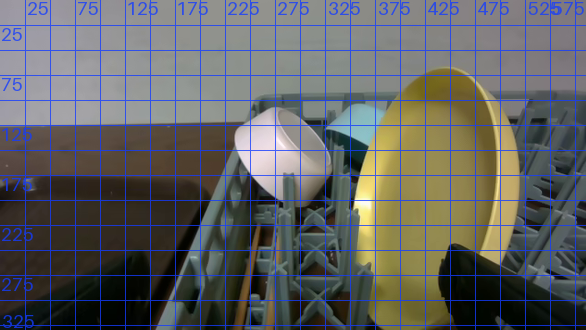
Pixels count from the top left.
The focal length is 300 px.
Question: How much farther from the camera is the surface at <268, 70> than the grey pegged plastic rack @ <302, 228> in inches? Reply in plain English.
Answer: by 8.9 in

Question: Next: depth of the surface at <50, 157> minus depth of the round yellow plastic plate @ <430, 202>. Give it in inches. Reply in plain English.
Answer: 11.4 in more distance.

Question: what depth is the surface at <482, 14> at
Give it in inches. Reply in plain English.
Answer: About 19.9 in from the camera.

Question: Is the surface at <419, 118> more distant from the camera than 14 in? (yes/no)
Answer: No

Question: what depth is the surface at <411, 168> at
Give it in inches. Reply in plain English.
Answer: Approximately 10.1 in.

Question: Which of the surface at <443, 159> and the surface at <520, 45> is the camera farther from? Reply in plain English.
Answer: The surface at <520, 45>, it's more distant.

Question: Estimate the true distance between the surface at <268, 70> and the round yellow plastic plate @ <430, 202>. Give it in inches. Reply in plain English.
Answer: Close to 16.3 in.

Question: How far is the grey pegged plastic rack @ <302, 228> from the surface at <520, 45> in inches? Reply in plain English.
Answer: My estimate is 20.9 in.

